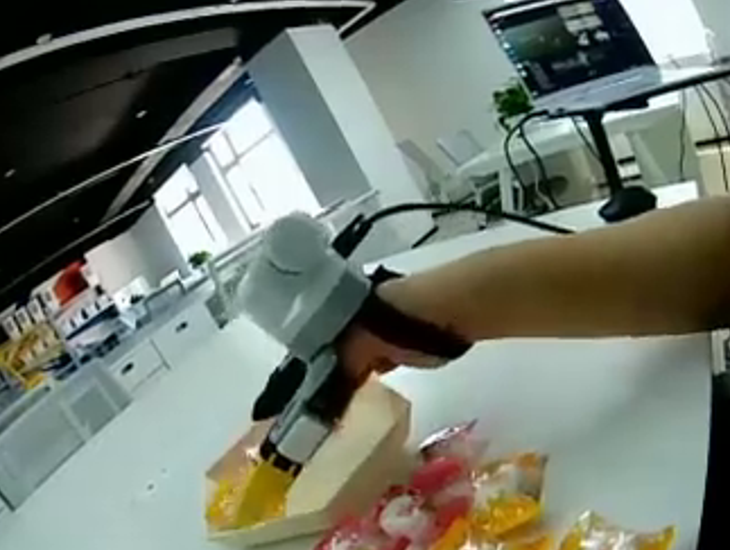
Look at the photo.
Query: What's the camera depth reading for the surface at (x=600, y=14) in feet?
Result: Its depth is about 2.8 feet.
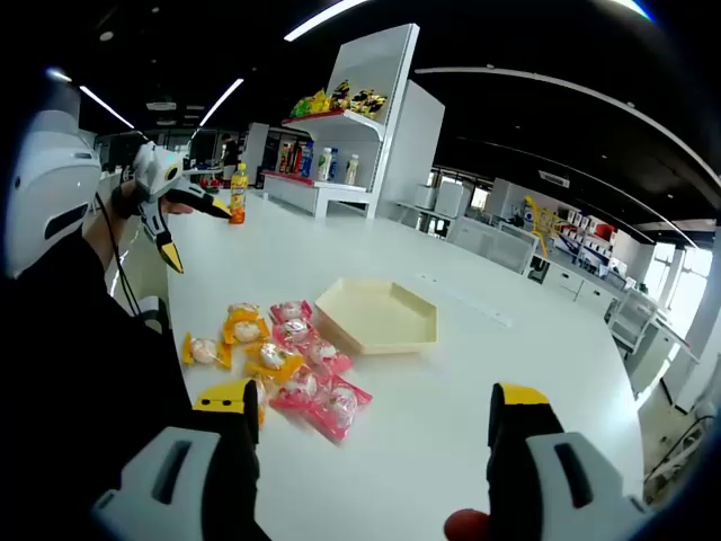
Query: What's the camera depth reading for the surface at (x=427, y=428) in feet?
Result: Its depth is about 0.7 feet.
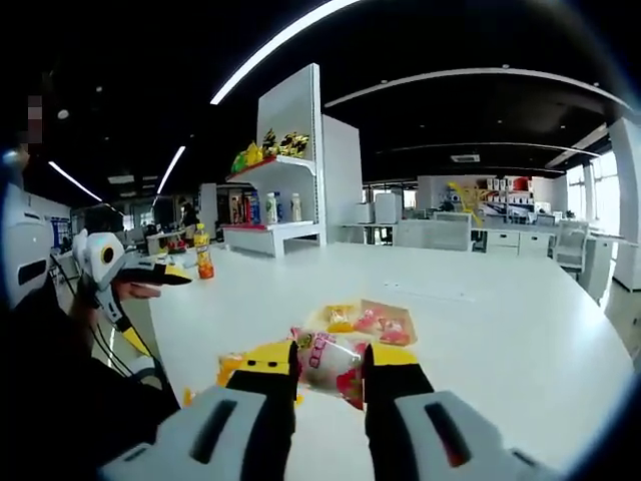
Query: What's the camera depth reading for the surface at (x=319, y=268) in feet?
Result: Its depth is about 2.8 feet.
